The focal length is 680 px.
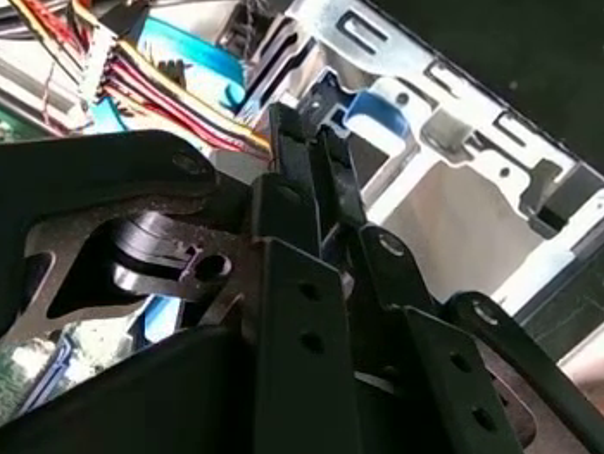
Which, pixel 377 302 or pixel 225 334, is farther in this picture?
pixel 377 302

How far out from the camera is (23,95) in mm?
323

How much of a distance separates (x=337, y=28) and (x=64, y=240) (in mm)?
89

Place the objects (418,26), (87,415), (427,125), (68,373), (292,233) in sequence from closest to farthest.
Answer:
(87,415)
(292,233)
(418,26)
(427,125)
(68,373)

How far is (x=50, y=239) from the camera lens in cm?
8.8

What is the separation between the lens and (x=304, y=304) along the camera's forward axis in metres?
0.09

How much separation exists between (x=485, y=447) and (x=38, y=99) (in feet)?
0.98

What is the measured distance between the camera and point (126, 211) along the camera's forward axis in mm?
100

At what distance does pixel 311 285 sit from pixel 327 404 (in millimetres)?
22

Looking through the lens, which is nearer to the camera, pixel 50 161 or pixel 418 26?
pixel 50 161

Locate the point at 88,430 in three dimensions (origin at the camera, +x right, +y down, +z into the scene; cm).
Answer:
(-2.1, 2.0, 6.7)

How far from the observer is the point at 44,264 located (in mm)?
92

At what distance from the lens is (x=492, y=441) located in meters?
0.09

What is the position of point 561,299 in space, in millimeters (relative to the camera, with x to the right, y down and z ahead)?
(70, 19, 190)

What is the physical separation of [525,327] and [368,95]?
0.08 meters

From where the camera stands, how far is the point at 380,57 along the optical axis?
159 mm

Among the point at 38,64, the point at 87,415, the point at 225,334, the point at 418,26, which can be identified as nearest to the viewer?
the point at 87,415

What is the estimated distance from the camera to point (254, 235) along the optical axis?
0.10m

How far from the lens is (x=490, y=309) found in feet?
0.43

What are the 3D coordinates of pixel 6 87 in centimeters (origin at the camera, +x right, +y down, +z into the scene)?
(-14.4, -6.8, 32.0)

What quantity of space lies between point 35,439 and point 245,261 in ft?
0.14

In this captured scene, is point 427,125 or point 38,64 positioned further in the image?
point 38,64

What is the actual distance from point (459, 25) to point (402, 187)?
0.05 metres
